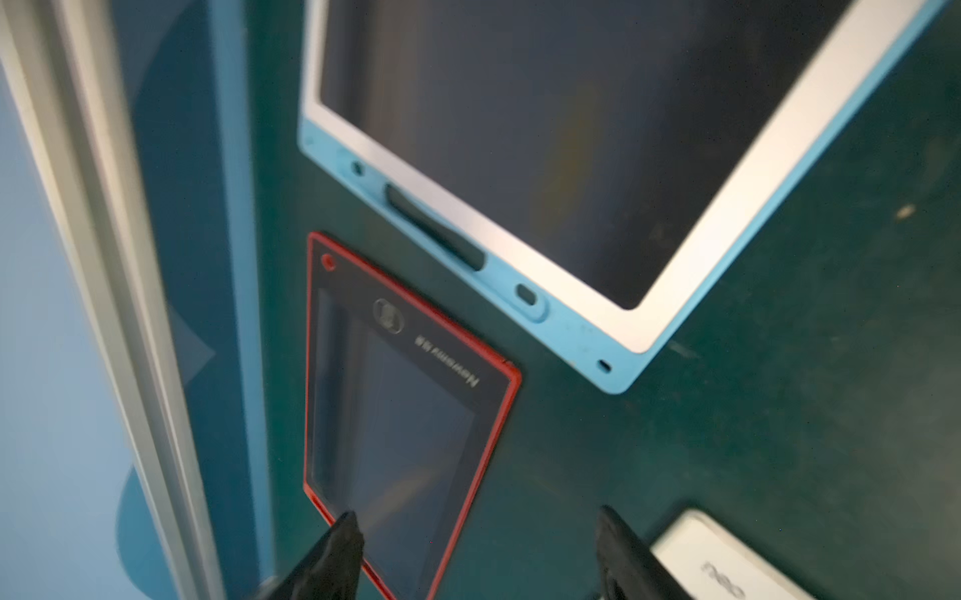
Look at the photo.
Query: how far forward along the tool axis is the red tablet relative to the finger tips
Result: 8.0 cm
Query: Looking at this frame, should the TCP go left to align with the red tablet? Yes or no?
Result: yes
